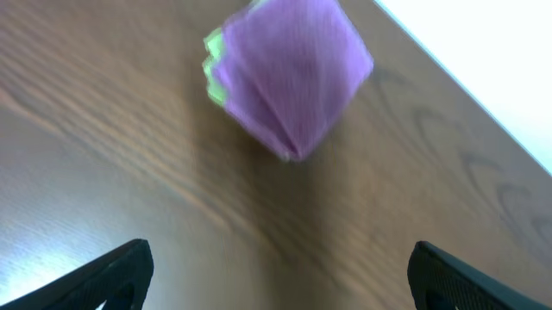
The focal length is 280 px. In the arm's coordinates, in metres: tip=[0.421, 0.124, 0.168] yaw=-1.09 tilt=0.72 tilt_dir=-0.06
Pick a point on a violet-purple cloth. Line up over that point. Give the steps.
Violet-purple cloth: pixel (291, 70)
Going straight down, the gripper lands at: (196, 217)
Error right in the picture ≈ 0.058 m
Error up in the picture ≈ 0.122 m
Picture right, in the arm's axes = (cos(yaw), sin(yaw)) = (cos(-1.09), sin(-1.09)) = (0.462, -0.887)
Picture up, in the arm's axes = (-sin(yaw), cos(yaw)) = (0.887, 0.462)
Move = error right · picture right + error up · picture up = 0.058 · (0.462, -0.887) + 0.122 · (0.887, 0.462) = (0.135, 0.005) m
New position = tip + move = (0.421, 0.124) + (0.135, 0.005) = (0.556, 0.129) m
Distance to move = √(0.135² + 0.005²) = 0.135 m
Lined up before the move (within 0.02 m)? 0.135 ≥ 0.02, so no
